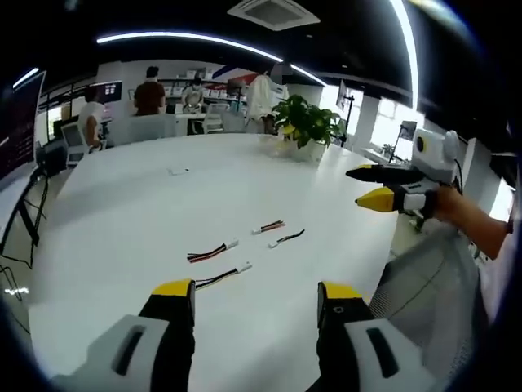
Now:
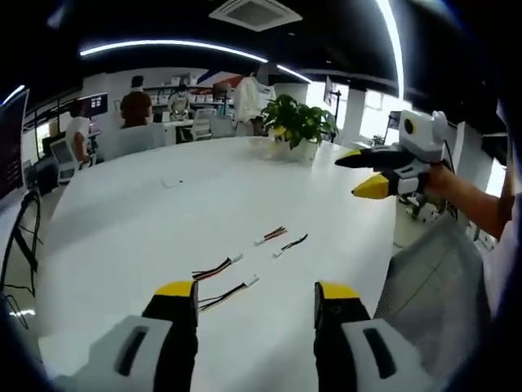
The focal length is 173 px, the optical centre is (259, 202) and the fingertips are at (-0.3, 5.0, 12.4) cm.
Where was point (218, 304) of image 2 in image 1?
[210, 285]
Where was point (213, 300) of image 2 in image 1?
[204, 281]
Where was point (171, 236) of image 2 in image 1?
[171, 220]
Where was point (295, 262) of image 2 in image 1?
[291, 255]
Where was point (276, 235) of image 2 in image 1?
[273, 227]
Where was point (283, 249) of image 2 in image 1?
[279, 241]
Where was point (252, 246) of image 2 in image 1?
[249, 234]
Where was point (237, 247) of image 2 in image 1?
[234, 234]
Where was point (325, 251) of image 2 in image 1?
[321, 248]
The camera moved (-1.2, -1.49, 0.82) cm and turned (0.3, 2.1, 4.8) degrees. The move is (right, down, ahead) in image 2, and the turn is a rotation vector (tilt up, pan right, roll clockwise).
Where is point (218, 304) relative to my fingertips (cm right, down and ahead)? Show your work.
Match in image 1: (210, 285)
Lens distortion: too large to triangulate
Estimated depth ≈ 20.4 cm
Right of the camera ≈ -5.6 cm
Down from the camera ≈ 14.1 cm
From the fingertips = (right, down, depth) − fingertips = (-5.6, 14.1, 20.4) − (-0.3, 5.0, 12.4) = (-5.3, 9.1, 8.0) cm
Is that point where the fingertips would close? no
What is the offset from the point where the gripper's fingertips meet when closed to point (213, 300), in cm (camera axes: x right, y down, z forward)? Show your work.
Match in image 1: (204, 281)
Lens distortion: too large to triangulate
Estimated depth ≈ 20.8 cm
Right of the camera ≈ -6.5 cm
Down from the camera ≈ 13.7 cm
From the fingertips = (right, down, depth) − fingertips = (-6.5, 13.7, 20.8) − (-0.3, 5.0, 12.4) = (-6.2, 8.7, 8.4) cm
Is that point where the fingertips would close? no
